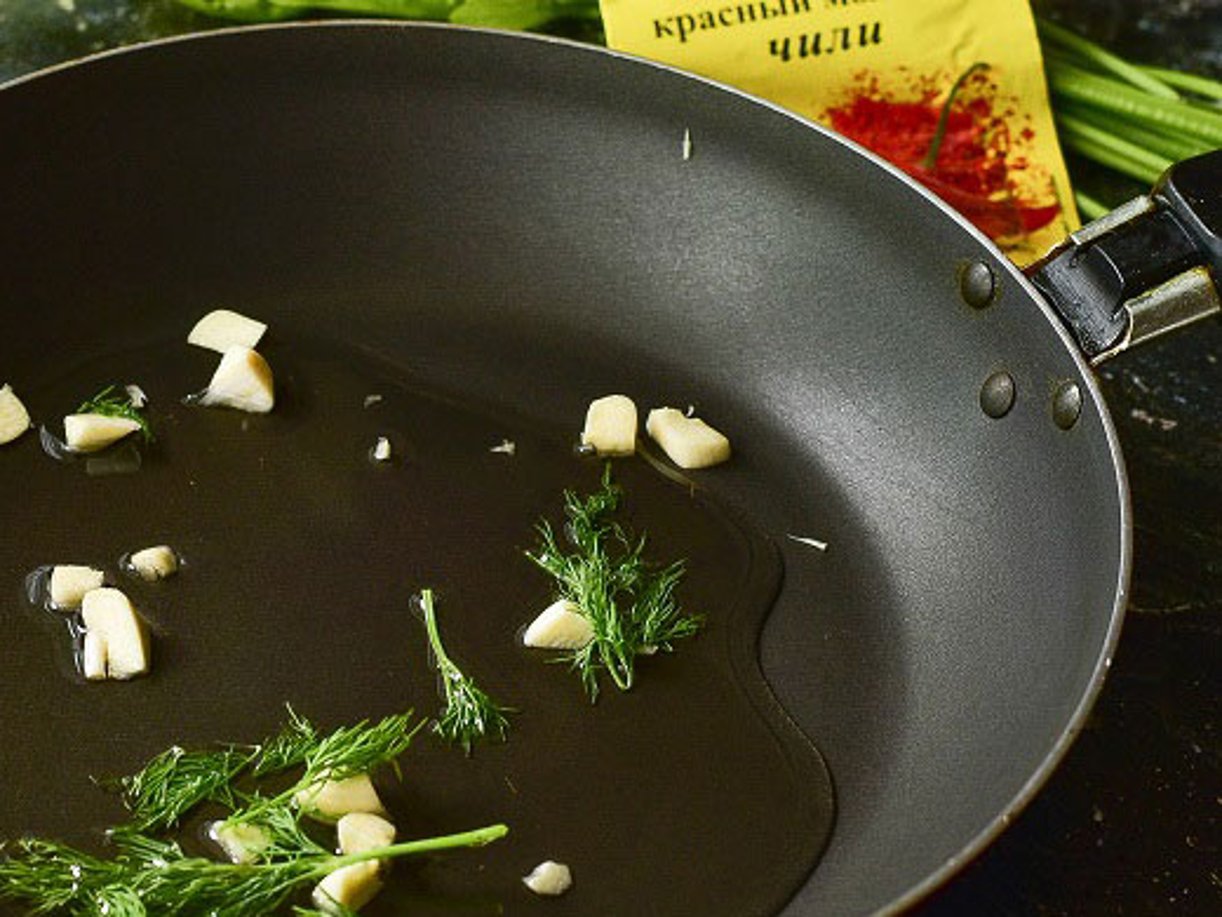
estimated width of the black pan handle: 1.0 in
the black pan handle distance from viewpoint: 20.5 in
